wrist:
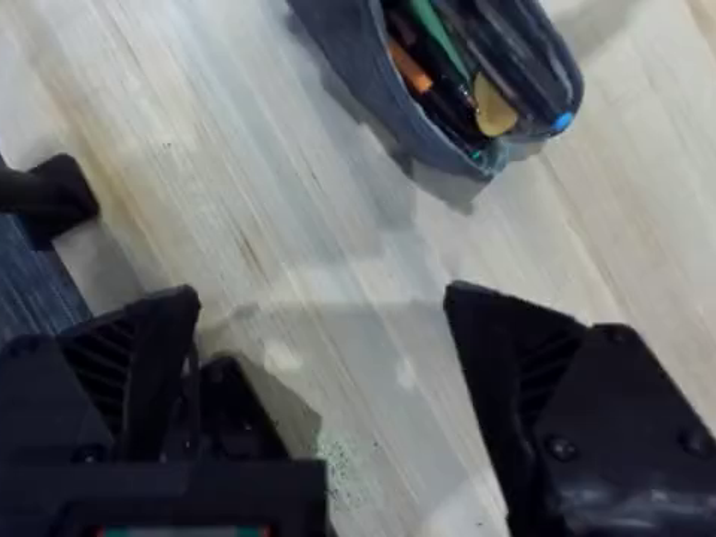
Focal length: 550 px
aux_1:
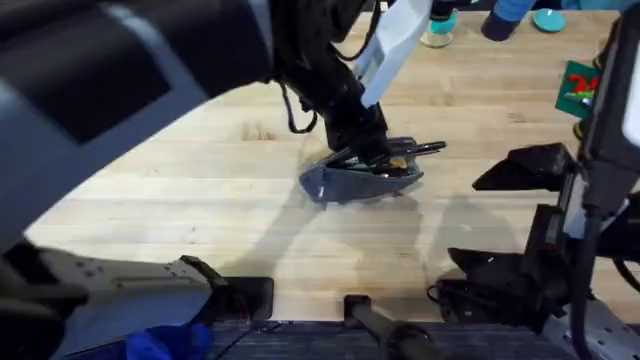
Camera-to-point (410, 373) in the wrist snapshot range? 374 millimeters
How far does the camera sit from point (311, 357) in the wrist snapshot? 368 millimeters
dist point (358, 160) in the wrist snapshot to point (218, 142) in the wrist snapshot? 95 millimeters
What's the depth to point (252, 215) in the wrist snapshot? 362 millimeters
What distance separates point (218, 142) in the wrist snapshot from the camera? 358 millimeters
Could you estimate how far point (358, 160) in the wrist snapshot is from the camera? 366 millimeters
